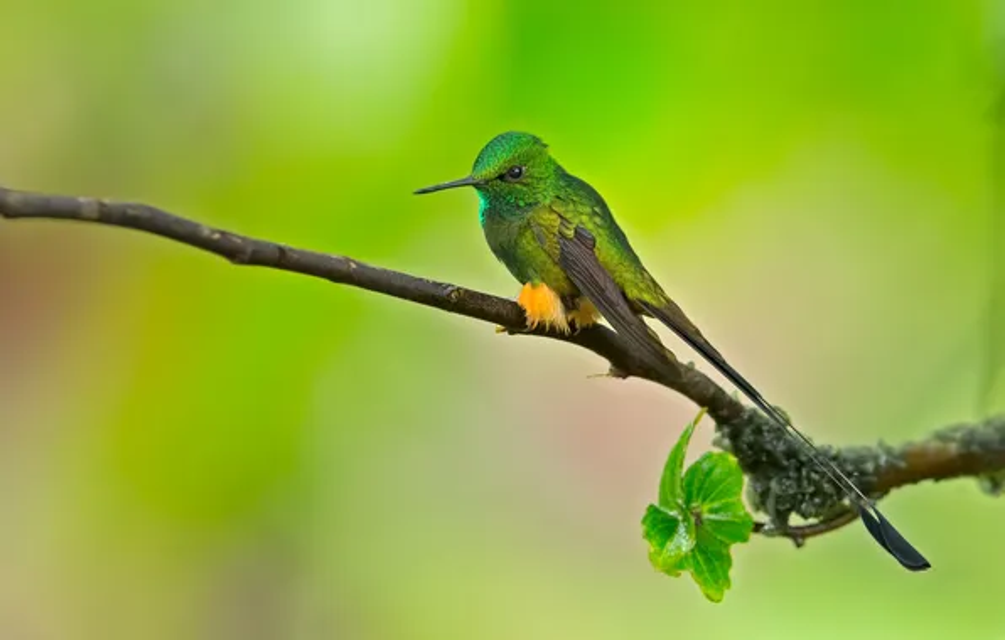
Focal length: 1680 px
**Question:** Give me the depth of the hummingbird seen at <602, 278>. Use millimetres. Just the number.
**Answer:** 315

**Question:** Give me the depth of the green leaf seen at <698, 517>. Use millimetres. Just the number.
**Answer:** 279

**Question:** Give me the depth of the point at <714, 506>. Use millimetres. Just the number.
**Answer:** 279

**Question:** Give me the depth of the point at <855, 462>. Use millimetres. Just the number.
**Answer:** 313

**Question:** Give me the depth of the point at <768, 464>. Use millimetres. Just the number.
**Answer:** 318

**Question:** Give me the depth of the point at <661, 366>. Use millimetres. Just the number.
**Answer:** 285

